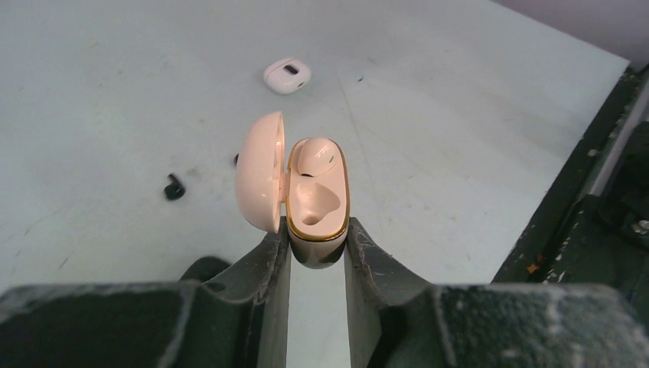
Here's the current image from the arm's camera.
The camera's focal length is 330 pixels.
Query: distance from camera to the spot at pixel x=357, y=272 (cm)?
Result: Approximately 9.0 centimetres
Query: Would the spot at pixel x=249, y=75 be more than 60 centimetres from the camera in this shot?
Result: Nope
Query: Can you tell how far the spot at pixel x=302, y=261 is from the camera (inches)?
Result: Approximately 4.7 inches
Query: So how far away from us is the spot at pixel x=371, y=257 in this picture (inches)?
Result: Approximately 3.9 inches
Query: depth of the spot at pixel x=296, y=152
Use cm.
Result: Approximately 12.8 centimetres
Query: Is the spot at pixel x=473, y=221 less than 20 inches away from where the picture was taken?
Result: Yep
